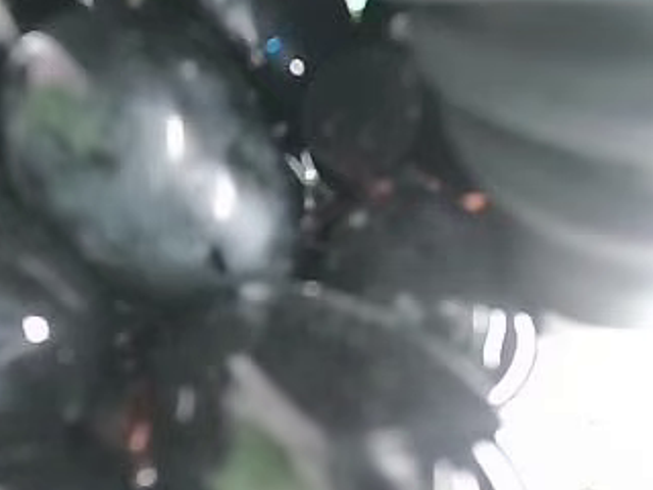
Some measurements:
Prompt: Camera-to-surface at (180,219) range? Tell me briefly.
Response: Maybe 2.5 in.

Prompt: Camera-to-surface at (496,403) range? Tell me briefly.
Response: Maybe 2.6 in.

Prompt: Camera-to-surface at (74,76) range? Tell me briefly.
Response: Maybe 2.5 in.

Prompt: Camera-to-surface at (47,462) range? Tell me briefly.
Response: Maybe 2.2 in.

Prompt: Camera-to-surface at (411,105) range? Tell me briefly.
Response: Maybe 3.0 in.

Prompt: Camera-to-surface at (382,194) range? Tell me briefly.
Response: Maybe 2.9 in.

Prompt: What depth does the camera see the surface at (241,364) at? Tell me briefly.
Response: 2.3 in from the camera.

